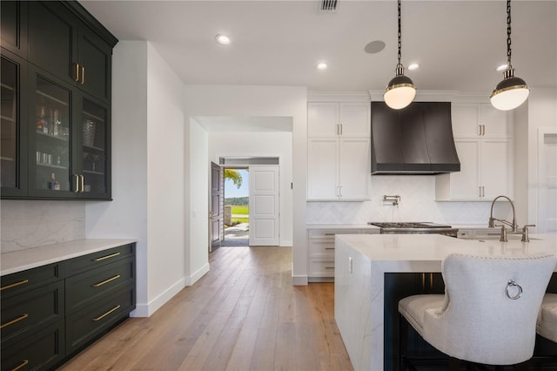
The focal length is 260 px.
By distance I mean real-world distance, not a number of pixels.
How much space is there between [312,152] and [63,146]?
2.98m

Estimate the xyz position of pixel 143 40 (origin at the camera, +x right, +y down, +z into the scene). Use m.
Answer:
(-1.45, -1.55, 2.74)

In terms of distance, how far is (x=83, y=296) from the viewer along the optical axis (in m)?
2.01

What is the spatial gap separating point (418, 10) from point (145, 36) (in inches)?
104

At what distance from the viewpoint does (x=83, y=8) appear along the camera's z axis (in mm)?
2256

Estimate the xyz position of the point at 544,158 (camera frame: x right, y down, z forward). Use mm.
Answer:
(3994, -399, 3846)

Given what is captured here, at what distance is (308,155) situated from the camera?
3.98 metres

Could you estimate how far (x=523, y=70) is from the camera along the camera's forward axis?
3.39m

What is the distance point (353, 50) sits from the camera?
2.91 meters

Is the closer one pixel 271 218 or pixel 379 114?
pixel 379 114

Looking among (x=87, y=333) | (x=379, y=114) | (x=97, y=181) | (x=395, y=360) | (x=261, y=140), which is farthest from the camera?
(x=261, y=140)

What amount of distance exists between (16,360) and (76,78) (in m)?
2.09

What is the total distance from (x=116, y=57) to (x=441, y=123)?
4.41 meters

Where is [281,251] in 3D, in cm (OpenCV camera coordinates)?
(7, 155, 605)

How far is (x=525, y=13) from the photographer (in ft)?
7.62

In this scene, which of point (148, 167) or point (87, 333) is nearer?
point (87, 333)

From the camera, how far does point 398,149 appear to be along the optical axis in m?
3.84

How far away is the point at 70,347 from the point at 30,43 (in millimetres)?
2221

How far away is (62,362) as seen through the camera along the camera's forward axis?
1.89m

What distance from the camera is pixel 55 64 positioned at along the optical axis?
2031 millimetres

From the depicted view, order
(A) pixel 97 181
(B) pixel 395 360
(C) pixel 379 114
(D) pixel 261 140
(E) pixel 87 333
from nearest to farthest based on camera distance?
(B) pixel 395 360 < (E) pixel 87 333 < (A) pixel 97 181 < (C) pixel 379 114 < (D) pixel 261 140

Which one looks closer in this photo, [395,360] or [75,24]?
[395,360]

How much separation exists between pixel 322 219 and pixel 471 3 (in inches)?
121
